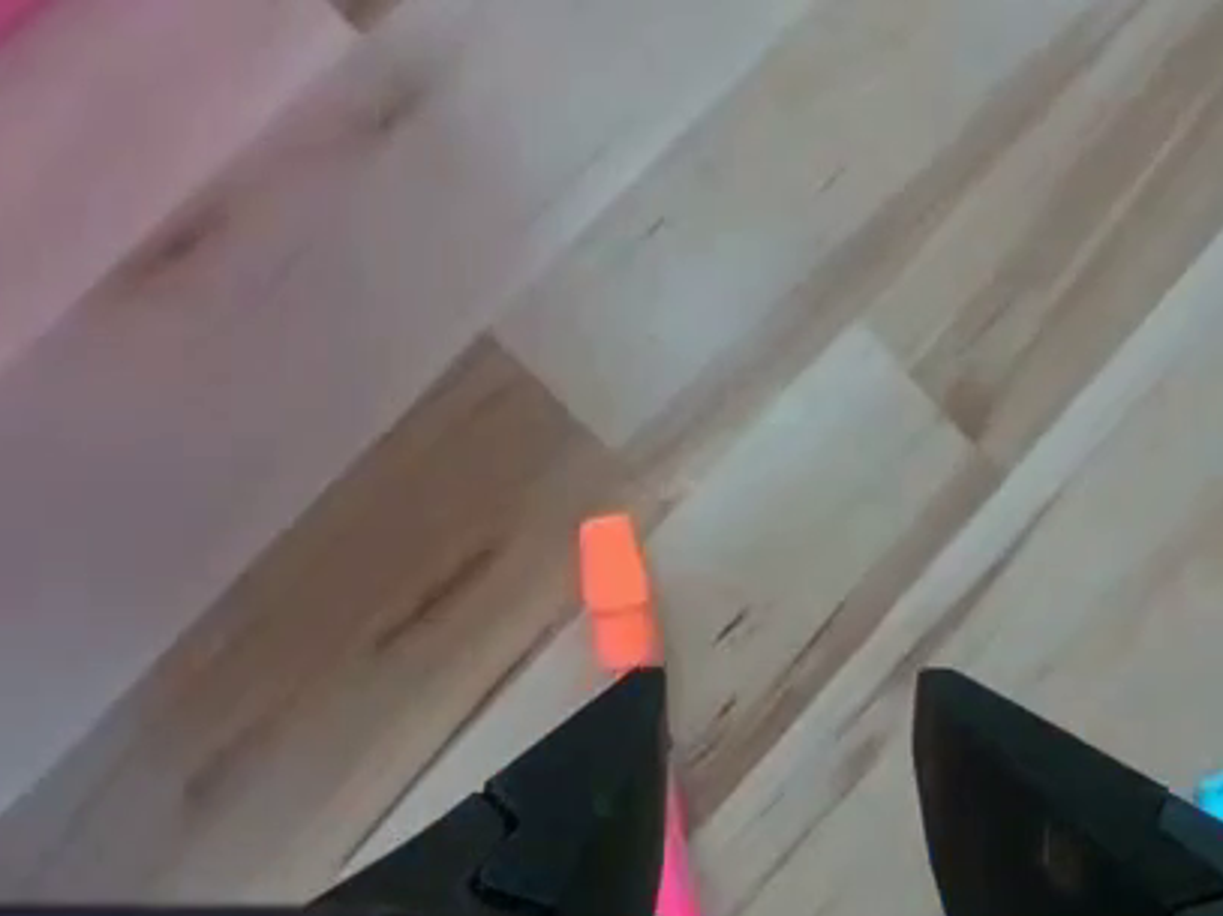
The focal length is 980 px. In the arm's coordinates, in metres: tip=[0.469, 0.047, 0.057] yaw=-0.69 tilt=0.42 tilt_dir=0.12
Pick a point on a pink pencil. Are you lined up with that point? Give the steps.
Pink pencil: at (614, 584)
Spot straight below the gripper: (668, 640)
Error right in the image ≈ -0.010 m
Error up in the image ≈ 0.011 m
Image right, in the arm's axes = (cos(yaw), sin(yaw)) = (cos(-0.69), sin(-0.69)) = (0.771, -0.637)
Image up, in the arm's axes = (-sin(yaw), cos(yaw)) = (0.637, 0.771)
Move = error right × image right + error up × image up = -0.010 × (0.771, -0.637) + 0.011 × (0.637, 0.771) = (-0.001, 0.015) m
New position = tip + move = (0.469, 0.047) + (-0.001, 0.015) = (0.468, 0.062) m
Distance to move = √((-0.001)² + 0.015²) = 0.015 m
Lined up (within 0.02 m)? 0.015 < 0.02, so yes
